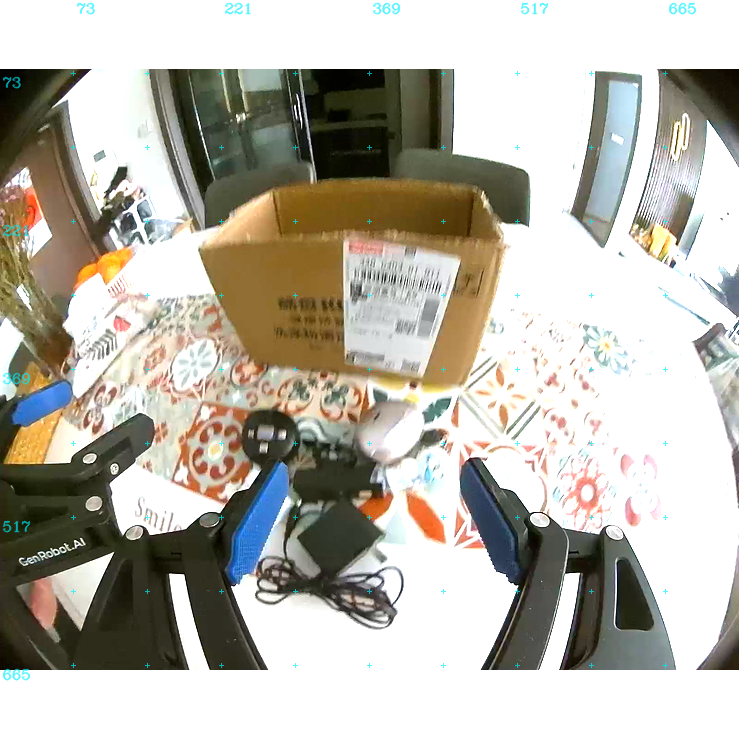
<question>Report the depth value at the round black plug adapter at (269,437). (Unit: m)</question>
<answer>The camera is separated from the round black plug adapter at (269,437) by 0.230 m.</answer>
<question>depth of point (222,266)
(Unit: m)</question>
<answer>The camera is separated from point (222,266) by 0.191 m.</answer>
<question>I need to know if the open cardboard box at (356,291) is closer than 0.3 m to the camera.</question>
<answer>yes</answer>
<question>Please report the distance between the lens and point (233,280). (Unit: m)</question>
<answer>The distance between the camera and point (233,280) comes out to 0.202 m.</answer>
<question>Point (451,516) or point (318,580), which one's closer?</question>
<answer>Depth-wise, of point (318,580) and point (451,516), the nearer is point (318,580).</answer>
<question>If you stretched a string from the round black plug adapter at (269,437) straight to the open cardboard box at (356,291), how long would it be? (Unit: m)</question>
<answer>The estimated distance from the open cardboard box at (356,291) to the round black plug adapter at (269,437) is 0.139 m.</answer>
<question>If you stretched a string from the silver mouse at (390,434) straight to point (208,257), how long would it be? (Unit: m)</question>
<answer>The straight-line distance between the silver mouse at (390,434) and point (208,257) is 0.208 m.</answer>
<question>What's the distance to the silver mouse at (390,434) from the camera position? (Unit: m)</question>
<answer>Along the camera's viewing axis, the silver mouse at (390,434) is 0.224 m out.</answer>
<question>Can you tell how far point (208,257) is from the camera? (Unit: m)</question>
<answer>The photo places point (208,257) at a depth of 0.185 m.</answer>
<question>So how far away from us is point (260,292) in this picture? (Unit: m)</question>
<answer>The distance between the lens and point (260,292) is 0.212 m.</answer>
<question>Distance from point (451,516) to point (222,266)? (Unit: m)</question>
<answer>The distance of point (222,266) from point (451,516) is about 0.275 m.</answer>
